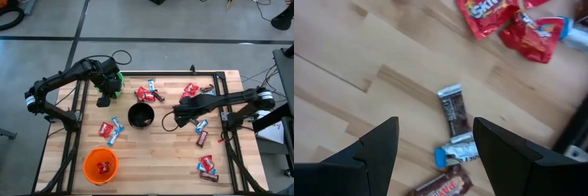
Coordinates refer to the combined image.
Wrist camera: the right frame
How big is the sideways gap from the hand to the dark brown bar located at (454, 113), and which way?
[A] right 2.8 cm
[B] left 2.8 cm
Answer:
[A]
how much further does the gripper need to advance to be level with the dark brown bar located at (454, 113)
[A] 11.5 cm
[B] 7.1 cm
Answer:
[A]
